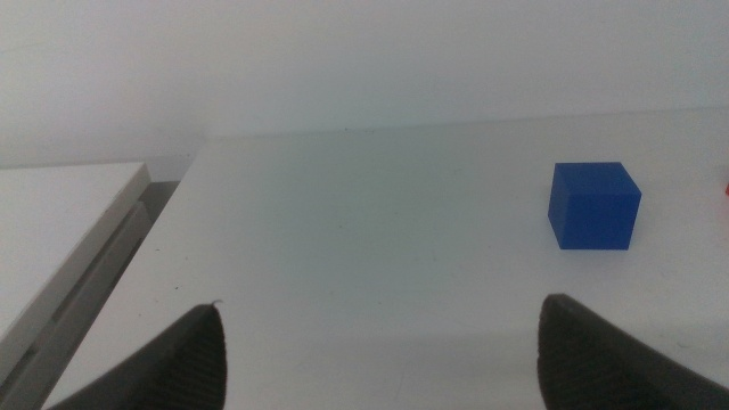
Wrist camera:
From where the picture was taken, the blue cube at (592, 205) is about 386 millimetres away.
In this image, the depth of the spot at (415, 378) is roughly 317 millimetres.
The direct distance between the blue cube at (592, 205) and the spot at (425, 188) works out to 165 millimetres.
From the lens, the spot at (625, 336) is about 94 millimetres away.
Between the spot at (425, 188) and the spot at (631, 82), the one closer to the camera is the spot at (425, 188).
